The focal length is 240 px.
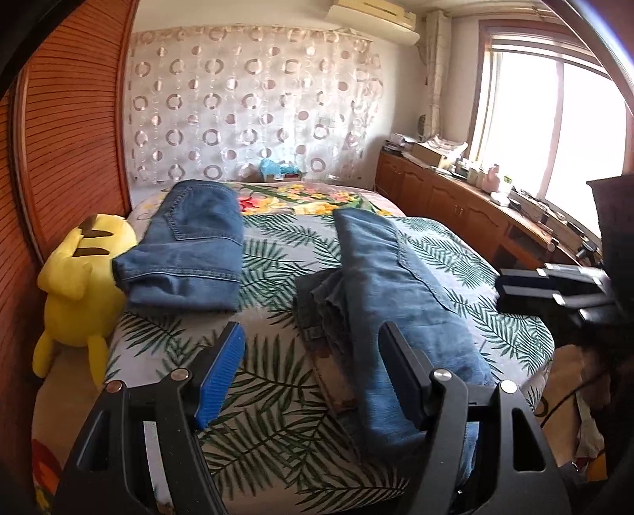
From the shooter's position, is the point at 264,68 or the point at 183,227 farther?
the point at 264,68

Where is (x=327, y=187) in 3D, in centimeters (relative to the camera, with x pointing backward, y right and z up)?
(-146.6, 9.0, 49.2)

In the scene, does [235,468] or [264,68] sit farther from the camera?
[264,68]

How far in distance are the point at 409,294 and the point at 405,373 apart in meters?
0.11

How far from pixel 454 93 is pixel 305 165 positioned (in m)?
1.53

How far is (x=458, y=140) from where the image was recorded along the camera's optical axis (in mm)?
1604

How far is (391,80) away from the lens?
5.552ft

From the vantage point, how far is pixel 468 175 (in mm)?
1507

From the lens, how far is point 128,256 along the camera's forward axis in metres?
0.22

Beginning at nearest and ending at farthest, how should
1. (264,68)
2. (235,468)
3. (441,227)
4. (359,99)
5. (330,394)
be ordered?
(235,468), (330,394), (441,227), (264,68), (359,99)

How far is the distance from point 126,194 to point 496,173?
2.21 metres

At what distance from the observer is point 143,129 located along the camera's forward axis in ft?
4.49

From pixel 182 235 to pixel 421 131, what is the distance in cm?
238.9

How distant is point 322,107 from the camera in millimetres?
1735

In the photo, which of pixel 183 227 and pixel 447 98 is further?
pixel 447 98

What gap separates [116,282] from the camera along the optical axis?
21.8 cm

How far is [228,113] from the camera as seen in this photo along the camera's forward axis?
155.9 cm

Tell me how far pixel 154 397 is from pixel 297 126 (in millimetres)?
2122

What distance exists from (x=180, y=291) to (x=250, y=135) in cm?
188.2

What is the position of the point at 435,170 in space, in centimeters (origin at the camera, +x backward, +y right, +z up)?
(-156.0, 91.7, 72.2)

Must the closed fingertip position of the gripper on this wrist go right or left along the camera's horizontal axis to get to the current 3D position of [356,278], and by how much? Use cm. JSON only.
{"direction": "right", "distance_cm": 3.5}

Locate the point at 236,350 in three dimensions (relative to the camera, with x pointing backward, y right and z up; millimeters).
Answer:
(-100, -33, -37)

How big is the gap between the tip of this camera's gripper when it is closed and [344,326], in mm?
100

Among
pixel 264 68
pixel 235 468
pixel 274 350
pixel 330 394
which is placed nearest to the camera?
pixel 235 468

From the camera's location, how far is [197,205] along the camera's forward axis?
361 millimetres

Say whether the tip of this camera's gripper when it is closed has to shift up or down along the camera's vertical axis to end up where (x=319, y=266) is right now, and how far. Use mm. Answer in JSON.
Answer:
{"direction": "up", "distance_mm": 36}

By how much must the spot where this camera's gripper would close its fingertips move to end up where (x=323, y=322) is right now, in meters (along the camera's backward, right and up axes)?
(-0.109, 0.012, -0.020)
